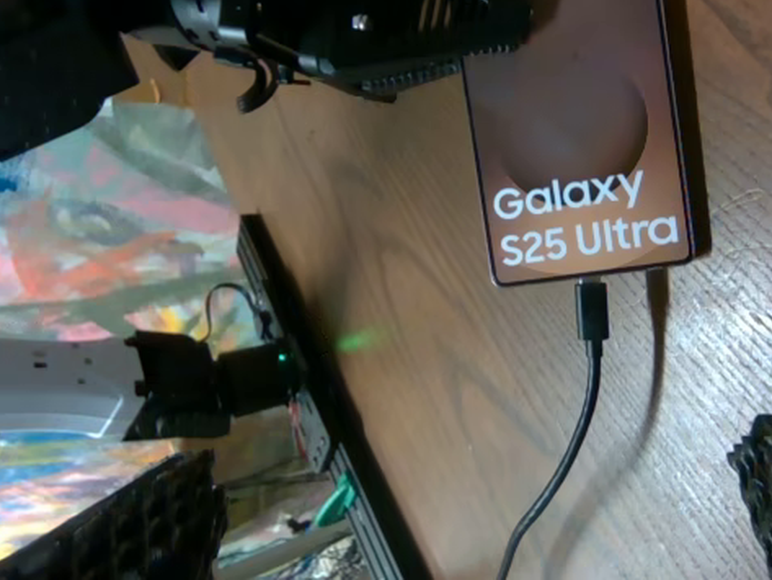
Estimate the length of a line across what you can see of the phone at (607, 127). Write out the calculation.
Real size ≈ 8.6 cm
Opposite edges: (474, 144), (696, 117)
Size in pixels = sqrt((696 - 474)^2 + (144 - 117)^2) = 224 px
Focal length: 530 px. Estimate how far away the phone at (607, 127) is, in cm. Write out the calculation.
Distance = focal length * real size / size in pixels = 530 * 8.6 / 224 = 20.3 cm
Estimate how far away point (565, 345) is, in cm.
25.5
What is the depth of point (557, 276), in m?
0.219
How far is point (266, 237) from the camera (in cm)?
60.3
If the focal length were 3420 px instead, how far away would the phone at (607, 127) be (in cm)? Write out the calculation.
Distance = focal length * real size / size in pixels = 3420 * 8.6 / 224 = 131.3 cm
